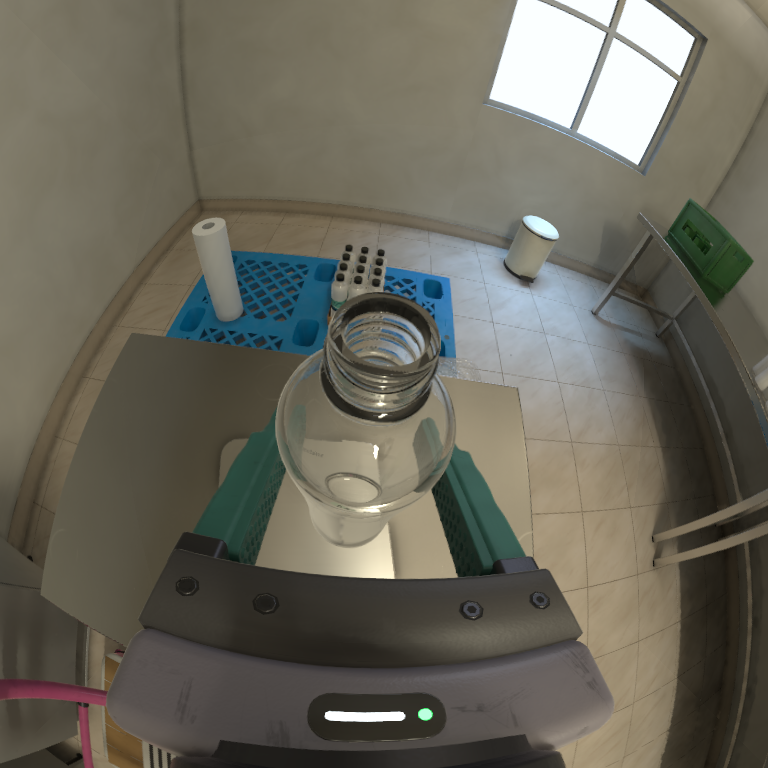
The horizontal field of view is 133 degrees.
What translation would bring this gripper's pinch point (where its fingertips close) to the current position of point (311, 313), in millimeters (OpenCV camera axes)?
(-285, -308, 1144)

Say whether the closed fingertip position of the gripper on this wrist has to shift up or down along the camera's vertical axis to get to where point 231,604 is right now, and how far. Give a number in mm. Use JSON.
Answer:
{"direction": "down", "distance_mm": 18}

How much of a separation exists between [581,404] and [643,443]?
1.557 ft

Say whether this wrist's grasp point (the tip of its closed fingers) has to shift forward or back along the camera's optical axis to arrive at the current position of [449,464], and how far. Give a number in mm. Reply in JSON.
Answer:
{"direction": "back", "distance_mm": 45}

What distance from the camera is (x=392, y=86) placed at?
1.28 metres

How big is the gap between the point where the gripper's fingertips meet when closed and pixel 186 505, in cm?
25.8

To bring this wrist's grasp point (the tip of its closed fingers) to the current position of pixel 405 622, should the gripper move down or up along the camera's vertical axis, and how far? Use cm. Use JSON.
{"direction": "down", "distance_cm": 2.1}

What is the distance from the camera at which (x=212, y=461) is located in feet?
1.06

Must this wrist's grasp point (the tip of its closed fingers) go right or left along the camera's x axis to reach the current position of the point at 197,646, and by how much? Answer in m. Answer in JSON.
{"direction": "left", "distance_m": 0.017}

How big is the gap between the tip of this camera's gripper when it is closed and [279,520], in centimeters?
18.6

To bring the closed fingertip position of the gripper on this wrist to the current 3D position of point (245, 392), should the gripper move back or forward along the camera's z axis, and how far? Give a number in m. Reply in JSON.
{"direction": "forward", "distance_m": 0.208}

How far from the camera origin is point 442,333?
135.0 centimetres

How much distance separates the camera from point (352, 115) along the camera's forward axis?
1.44 metres

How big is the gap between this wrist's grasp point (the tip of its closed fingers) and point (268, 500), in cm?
7.5

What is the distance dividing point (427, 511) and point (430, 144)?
1.98 m

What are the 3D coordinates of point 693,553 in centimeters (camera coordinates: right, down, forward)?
(130.4, 71.4, 82.0)

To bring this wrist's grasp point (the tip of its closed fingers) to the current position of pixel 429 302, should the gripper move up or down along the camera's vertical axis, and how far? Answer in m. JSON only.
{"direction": "up", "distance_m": 0.386}

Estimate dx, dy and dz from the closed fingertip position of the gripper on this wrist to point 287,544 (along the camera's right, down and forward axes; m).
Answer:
(-0.078, 0.131, 0.109)

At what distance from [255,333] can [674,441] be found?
2335mm

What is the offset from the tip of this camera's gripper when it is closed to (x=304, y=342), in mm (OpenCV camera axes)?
(-328, -197, 1215)
